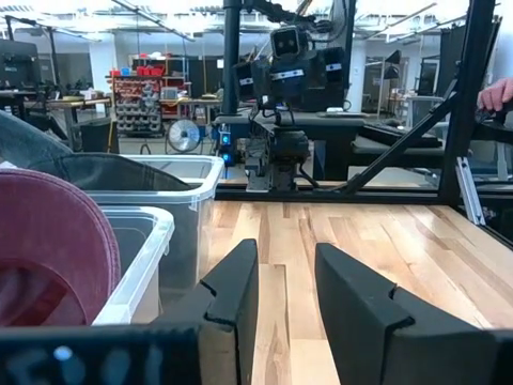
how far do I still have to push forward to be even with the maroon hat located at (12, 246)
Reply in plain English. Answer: About 10.8 centimetres.
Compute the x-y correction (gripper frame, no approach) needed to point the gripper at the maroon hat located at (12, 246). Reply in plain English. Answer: To center the maroon hat located at (12, 246) on the tool axis, the gripper moves 17.7 centimetres left and 5.5 centimetres down.
